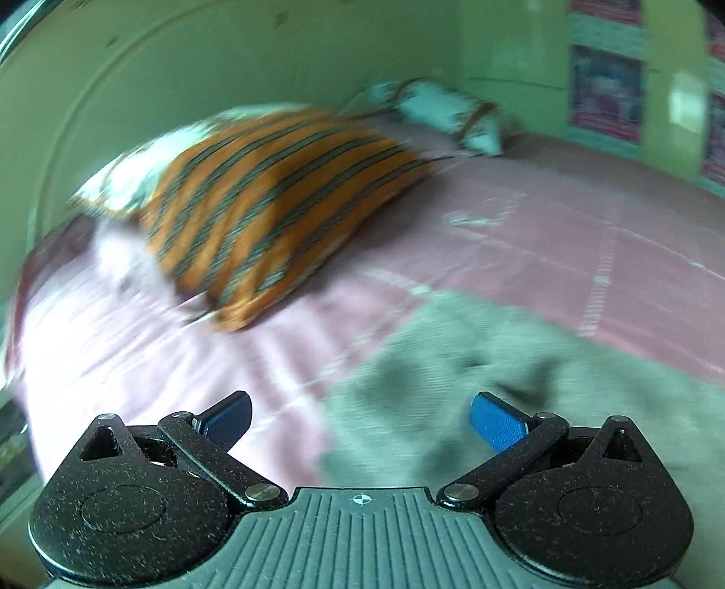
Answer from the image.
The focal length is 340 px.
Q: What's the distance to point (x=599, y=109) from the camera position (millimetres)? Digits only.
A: 1079
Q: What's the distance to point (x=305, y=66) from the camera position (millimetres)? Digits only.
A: 722
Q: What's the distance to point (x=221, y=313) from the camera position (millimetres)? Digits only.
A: 273
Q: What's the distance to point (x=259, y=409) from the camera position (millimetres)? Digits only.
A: 191
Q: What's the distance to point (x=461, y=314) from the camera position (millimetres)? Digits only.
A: 231
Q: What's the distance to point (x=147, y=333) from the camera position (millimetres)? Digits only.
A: 253
